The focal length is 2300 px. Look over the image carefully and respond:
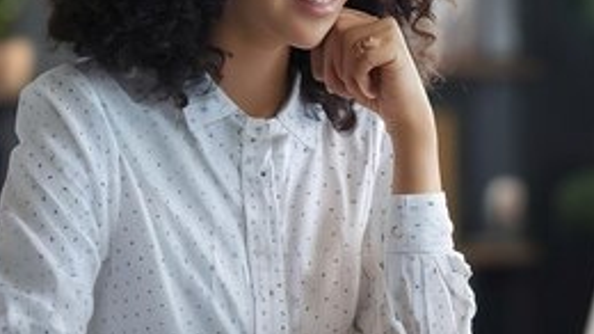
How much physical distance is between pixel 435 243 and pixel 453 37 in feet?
9.41

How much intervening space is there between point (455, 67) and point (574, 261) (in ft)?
1.74

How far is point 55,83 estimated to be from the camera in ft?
7.15

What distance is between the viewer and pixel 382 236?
2285mm

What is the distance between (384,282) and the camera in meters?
2.19

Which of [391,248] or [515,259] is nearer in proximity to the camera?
[391,248]

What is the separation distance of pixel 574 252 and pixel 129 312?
2986 mm

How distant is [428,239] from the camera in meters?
2.17

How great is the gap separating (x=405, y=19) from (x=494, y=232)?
272 centimetres

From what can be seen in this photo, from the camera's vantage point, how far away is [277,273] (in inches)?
88.0

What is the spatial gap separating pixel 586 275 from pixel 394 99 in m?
2.98

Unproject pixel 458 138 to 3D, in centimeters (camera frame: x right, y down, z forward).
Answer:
(36, -6, 519)

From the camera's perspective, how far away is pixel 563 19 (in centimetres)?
507

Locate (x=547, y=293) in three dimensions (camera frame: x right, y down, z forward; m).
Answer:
(0.56, 0.28, 5.11)

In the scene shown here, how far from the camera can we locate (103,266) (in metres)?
2.21

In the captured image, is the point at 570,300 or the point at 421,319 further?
the point at 570,300

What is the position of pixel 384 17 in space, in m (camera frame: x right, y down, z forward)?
(0.09, -0.15, 2.33)

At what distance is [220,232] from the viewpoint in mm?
2227

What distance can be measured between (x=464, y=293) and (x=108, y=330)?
0.34 meters

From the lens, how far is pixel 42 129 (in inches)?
84.4

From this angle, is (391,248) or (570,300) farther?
(570,300)
